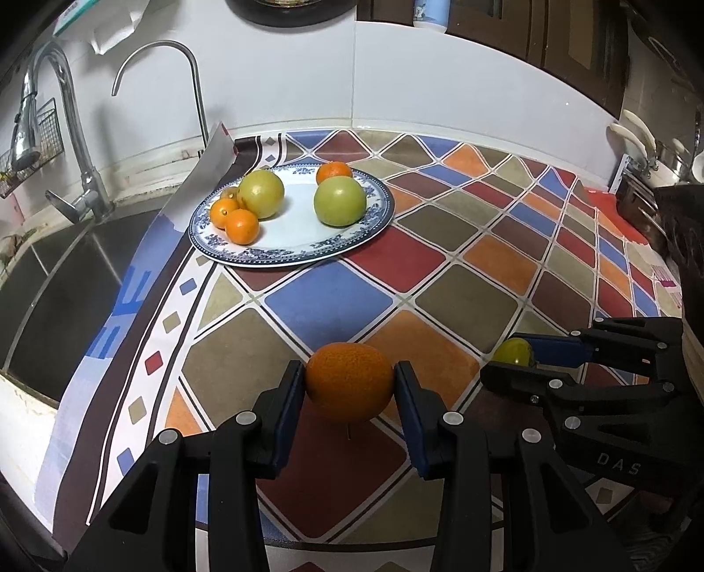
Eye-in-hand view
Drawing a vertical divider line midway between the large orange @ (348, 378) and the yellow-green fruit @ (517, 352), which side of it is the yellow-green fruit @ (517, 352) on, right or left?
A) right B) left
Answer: A
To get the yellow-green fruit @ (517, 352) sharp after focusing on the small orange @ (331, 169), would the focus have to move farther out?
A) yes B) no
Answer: B
